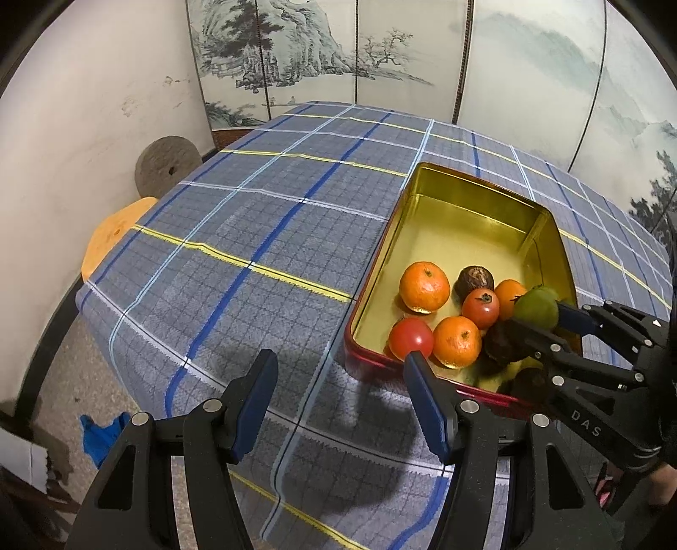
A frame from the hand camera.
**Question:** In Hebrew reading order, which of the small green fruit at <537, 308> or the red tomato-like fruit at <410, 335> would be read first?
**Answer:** The small green fruit.

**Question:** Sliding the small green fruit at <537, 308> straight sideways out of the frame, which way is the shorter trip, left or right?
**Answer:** Right.

